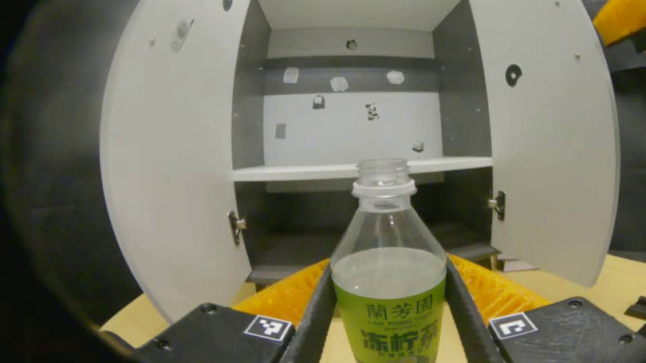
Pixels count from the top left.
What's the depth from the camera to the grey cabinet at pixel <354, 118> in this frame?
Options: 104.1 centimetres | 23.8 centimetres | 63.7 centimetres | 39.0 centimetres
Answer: 63.7 centimetres
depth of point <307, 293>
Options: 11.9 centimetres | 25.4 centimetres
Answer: 11.9 centimetres
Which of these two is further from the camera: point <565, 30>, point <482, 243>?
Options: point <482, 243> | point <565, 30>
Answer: point <482, 243>
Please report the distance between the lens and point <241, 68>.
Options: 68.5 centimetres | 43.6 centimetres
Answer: 43.6 centimetres
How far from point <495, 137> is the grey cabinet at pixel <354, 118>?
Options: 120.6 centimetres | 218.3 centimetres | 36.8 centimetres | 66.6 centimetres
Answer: 36.8 centimetres
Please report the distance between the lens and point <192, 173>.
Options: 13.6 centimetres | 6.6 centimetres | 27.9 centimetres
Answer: 27.9 centimetres
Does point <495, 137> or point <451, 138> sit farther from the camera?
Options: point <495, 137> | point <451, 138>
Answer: point <451, 138>
